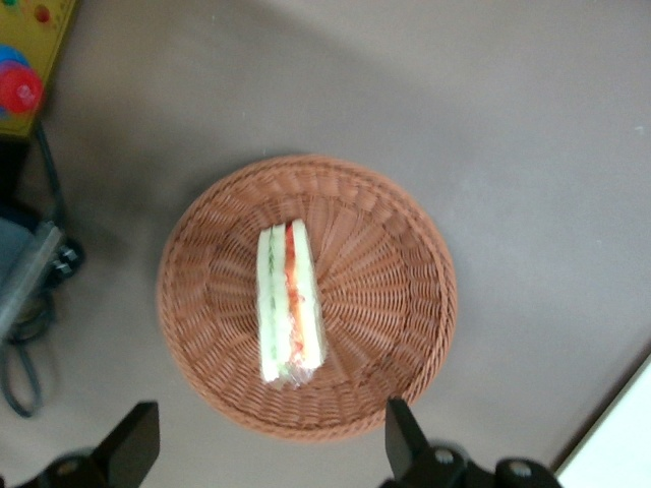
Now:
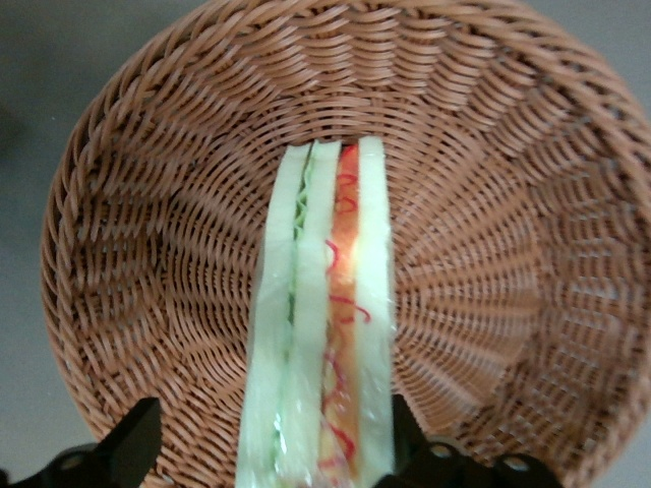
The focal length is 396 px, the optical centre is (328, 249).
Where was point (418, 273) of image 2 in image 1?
[338, 278]
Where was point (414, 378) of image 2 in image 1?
[350, 333]
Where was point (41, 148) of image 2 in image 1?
[138, 252]
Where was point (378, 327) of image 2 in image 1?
[309, 303]
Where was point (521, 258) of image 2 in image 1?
[387, 260]
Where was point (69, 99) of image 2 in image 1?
[149, 225]
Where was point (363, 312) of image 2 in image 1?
[301, 297]
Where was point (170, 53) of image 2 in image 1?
[203, 206]
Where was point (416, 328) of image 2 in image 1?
[345, 306]
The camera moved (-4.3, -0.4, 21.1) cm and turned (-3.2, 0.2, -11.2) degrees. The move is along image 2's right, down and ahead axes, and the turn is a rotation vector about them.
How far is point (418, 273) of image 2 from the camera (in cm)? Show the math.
In image 1: (338, 278)
Lens distortion: small
Without the rotation = (338, 278) rotated by (3.2, -0.2, 11.2) degrees = (333, 257)
Parallax in x = 333 - 418 = -85 px
Pixels from centre = 333 - 328 = 5 px
Depth = (focal length · move right - pixels from centre · move ahead) / parallax = (396 · (-4.3) - 5 · 21.1) / (-85) = (-1702.8 - 105.5) / (-85) = -1808.3 / (-85) = 21.3 cm
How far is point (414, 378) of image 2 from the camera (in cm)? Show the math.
In image 1: (350, 333)
Lens distortion: small
Without the rotation = (350, 333) rotated by (3.2, -0.2, 11.2) degrees = (334, 313)
Parallax in x = 334 - 414 = -80 px
Pixels from centre = 334 - 328 = 6 px
Depth = (focal length · move right - pixels from centre · move ahead) / parallax = (396 · (-4.3) - 6 · 21.1) / (-80) = (-1702.8 - 126.6) / (-80) = -1829.4 / (-80) = 22.9 cm
